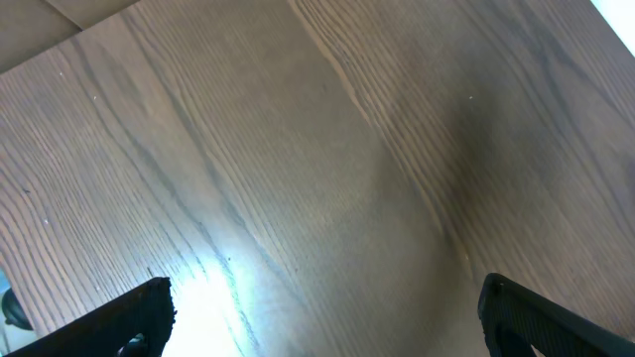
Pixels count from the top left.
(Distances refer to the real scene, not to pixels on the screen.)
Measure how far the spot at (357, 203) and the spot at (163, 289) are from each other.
The distance of the spot at (357, 203) from the spot at (163, 289) is about 30.8 cm.
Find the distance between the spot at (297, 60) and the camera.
The spot at (297, 60) sits 40.5 cm from the camera.
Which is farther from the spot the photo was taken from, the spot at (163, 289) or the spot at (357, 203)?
Comparing the spot at (163, 289) with the spot at (357, 203), the object at greater depth is the spot at (357, 203).
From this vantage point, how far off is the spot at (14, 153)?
Relative to the camera, the spot at (14, 153) sits at a depth of 37.2 cm.
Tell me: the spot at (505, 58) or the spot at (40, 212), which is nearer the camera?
When the spot at (505, 58) and the spot at (40, 212) are compared by distance to the camera, the closer is the spot at (40, 212).
